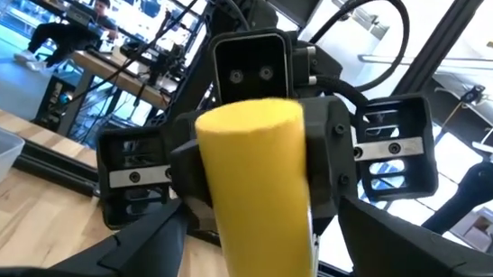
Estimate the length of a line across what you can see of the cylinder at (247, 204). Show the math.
Physical size ≈ 2.8 cm
Opposite edges: (212, 207), (309, 200)
Size in the image = √((309 − 212)² + (207 − 200)²) = 97 px
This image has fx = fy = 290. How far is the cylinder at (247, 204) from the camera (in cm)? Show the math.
Depth = focal length × physical size ÷ size in the image = 290 × 2.8 ÷ 97 = 8.4 cm
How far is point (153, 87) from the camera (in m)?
1.778
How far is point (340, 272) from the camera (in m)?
0.701
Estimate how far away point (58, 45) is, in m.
3.418
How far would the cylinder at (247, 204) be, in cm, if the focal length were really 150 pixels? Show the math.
Depth = focal length × physical size ÷ size in the image = 150 × 2.8 ÷ 97 = 4.3 cm
